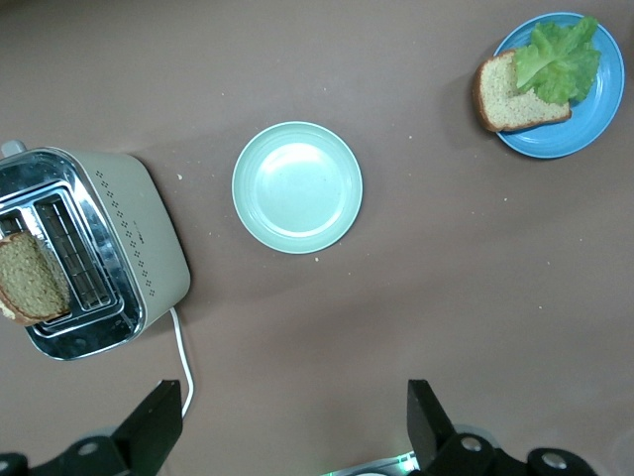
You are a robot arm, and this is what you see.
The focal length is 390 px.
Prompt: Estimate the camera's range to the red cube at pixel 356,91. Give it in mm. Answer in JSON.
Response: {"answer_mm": null}

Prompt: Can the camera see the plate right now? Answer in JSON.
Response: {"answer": true}

